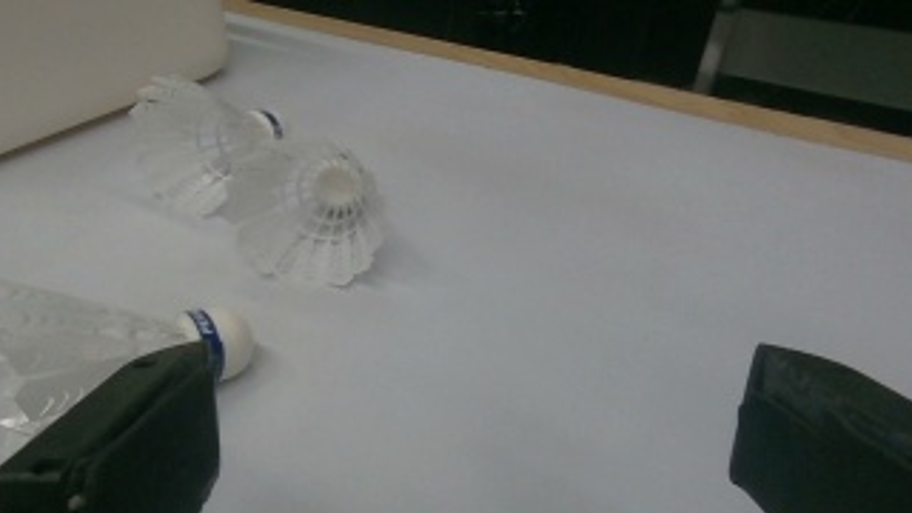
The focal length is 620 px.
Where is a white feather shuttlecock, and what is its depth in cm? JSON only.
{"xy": [300, 189], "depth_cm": 24.3}
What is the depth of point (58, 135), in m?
0.37
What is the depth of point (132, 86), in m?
0.38
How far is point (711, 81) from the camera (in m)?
1.60
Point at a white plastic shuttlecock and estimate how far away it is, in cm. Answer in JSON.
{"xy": [198, 132], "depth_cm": 30.8}
